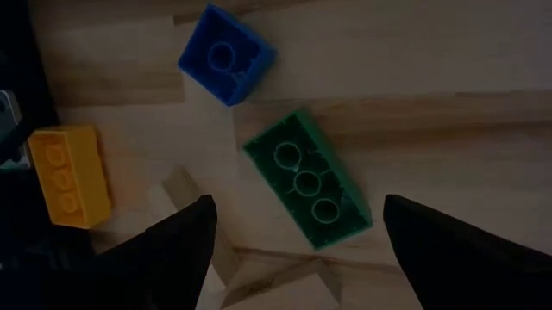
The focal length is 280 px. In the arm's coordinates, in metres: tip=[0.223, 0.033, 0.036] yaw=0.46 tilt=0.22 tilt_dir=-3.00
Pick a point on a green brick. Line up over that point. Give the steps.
Green brick: pixel (290, 151)
Spot straight below the gripper: (310, 184)
Gap right in the image: about -0.010 m
Gap up in the image: about 0.015 m
Image right, in the arm's axes = (cos(yaw), sin(yaw)) = (cos(0.46), sin(0.46)) = (0.896, 0.444)
Image up, in the arm's axes = (-sin(yaw), cos(yaw)) = (-0.444, 0.896)
Move = gap right * image right + gap up * image up = -0.010 * (0.896, 0.444) + 0.015 * (-0.444, 0.896) = (-0.016, 0.009) m
Target = tip + move = (0.223, 0.033) + (-0.016, 0.009) = (0.207, 0.042) m
Distance to move = sqrt((-0.016)^2 + 0.009^2) = 0.018 m
Lined up before the move (within 0.02 m)? 0.018 < 0.02, so yes
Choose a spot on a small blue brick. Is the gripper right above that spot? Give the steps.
Small blue brick: pixel (227, 58)
Spot straight below the gripper: (310, 184)
Gap right in the image: about -0.041 m
Gap up in the image: about 0.057 m
Image right, in the arm's axes = (cos(yaw), sin(yaw)) = (cos(0.46), sin(0.46)) = (0.896, 0.444)
Image up, in the arm's axes = (-sin(yaw), cos(yaw)) = (-0.444, 0.896)
Move = gap right * image right + gap up * image up = -0.041 * (0.896, 0.444) + 0.057 * (-0.444, 0.896) = (-0.062, 0.033) m
Target = tip + move = (0.223, 0.033) + (-0.062, 0.033) = (0.161, 0.066) m
Distance to move = sqrt((-0.062)^2 + 0.033^2) = 0.070 m
Lined up (within 0.02 m)? 0.070 >= 0.02, so no
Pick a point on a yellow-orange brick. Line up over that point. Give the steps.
Yellow-orange brick: pixel (64, 145)
Spot straight below the gripper: (310, 184)
Gap right in the image: about -0.154 m
Gap up in the image: about 0.009 m
Image right, in the arm's axes = (cos(yaw), sin(yaw)) = (cos(0.46), sin(0.46)) = (0.896, 0.444)
Image up, in the arm's axes = (-sin(yaw), cos(yaw)) = (-0.444, 0.896)
Move = gap right * image right + gap up * image up = -0.154 * (0.896, 0.444) + 0.009 * (-0.444, 0.896) = (-0.142, -0.060) m
Target = tip + move = (0.223, 0.033) + (-0.142, -0.060) = (0.081, -0.027) m
Distance to move = sqrt((-0.142)^2 + (-0.060)^2) = 0.154 m
Lined up before the move (within 0.02 m)? 0.154 >= 0.02, so no
